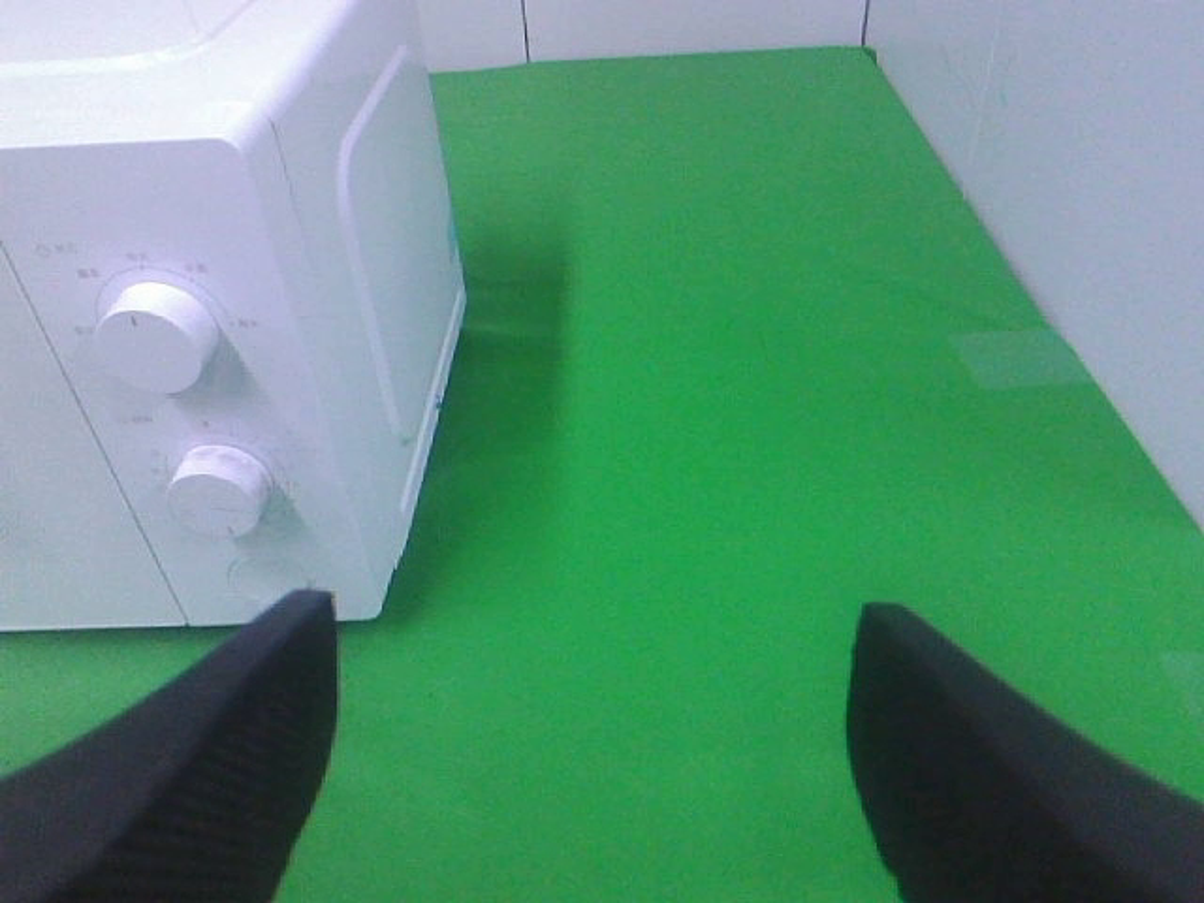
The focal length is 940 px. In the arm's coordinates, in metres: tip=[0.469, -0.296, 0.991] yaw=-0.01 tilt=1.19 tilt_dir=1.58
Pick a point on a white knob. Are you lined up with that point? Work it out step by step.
White knob: pixel (157, 337)
Spot straight below the gripper: below the image
Gap right in the image ≈ -0.155 m
Gap up in the image ≈ 0.196 m
Image right, in the arm's axes = (cos(yaw), sin(yaw)) = (cos(-0.01), sin(-0.01)) = (1.000, -0.010)
Image up, in the arm's axes = (-sin(yaw), cos(yaw)) = (0.010, 1.000)
Move = gap right × image right + gap up × image up = -0.155 × (1.000, -0.010) + 0.196 × (0.010, 1.000) = (-0.153, 0.198) m
New position = tip + move = (0.469, -0.296) + (-0.153, 0.198) = (0.316, -0.098) m
Distance to move = √((-0.153)² + 0.198²) = 0.250 m
Lined up (within 0.02 m)? 0.250 ≥ 0.02, so no
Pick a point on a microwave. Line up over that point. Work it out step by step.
Microwave: pixel (232, 283)
Spot straight below the gripper: below the image
Gap right in the image ≈ -0.130 m
Gap up in the image ≈ 0.213 m
Image right, in the arm's axes = (cos(yaw), sin(yaw)) = (cos(-0.01), sin(-0.01)) = (1.000, -0.010)
Image up, in the arm's axes = (-sin(yaw), cos(yaw)) = (0.010, 1.000)
Move = gap right × image right + gap up × image up = -0.130 × (1.000, -0.010) + 0.213 × (0.010, 1.000) = (-0.128, 0.214) m
New position = tip + move = (0.469, -0.296) + (-0.128, 0.214) = (0.341, -0.082) m
Distance to move = √((-0.128)² + 0.214²) = 0.249 m
Lined up already (within 0.02 m)? 0.249 ≥ 0.02, so no
